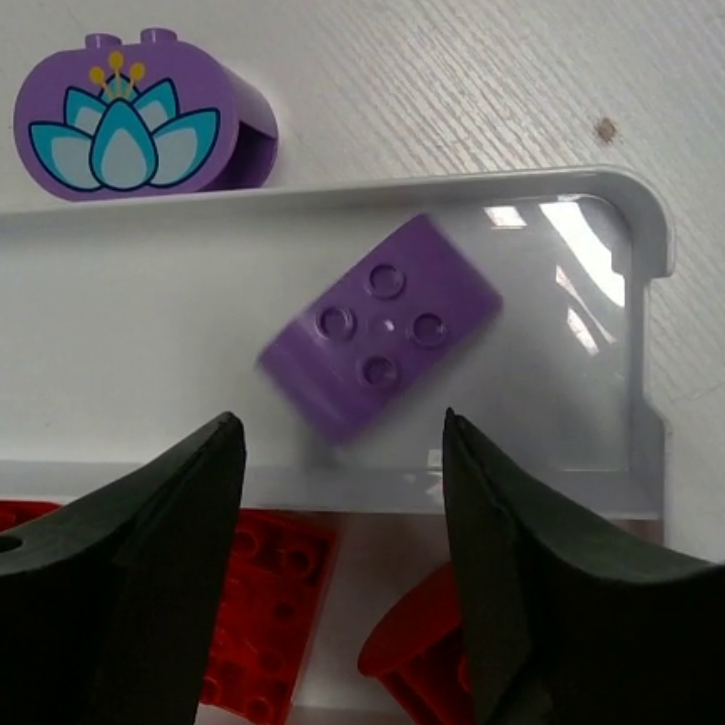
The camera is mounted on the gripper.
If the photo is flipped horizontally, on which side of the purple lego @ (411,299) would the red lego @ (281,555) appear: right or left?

right

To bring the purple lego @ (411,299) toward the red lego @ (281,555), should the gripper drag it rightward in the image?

no

